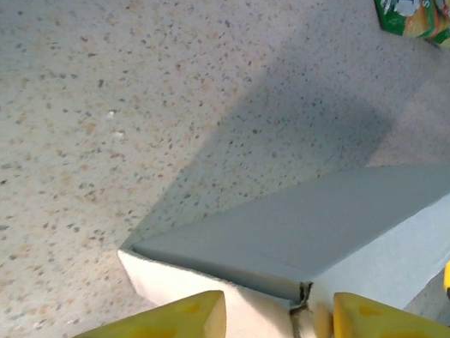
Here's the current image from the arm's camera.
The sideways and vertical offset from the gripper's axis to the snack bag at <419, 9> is 15.2 cm right and 8.3 cm up.
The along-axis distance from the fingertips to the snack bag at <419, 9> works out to 34.7 cm.
